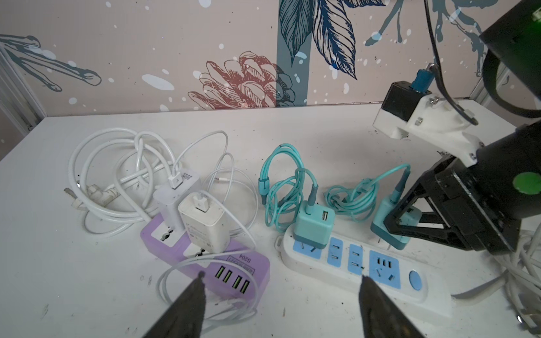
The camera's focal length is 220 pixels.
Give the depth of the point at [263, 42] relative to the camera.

19.5 inches.

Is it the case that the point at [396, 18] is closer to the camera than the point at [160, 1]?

Nope.

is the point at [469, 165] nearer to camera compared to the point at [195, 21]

Yep.

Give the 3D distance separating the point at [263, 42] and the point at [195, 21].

5.8 inches.

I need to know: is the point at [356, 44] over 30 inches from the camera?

Nope.

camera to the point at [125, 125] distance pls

18.5 inches.

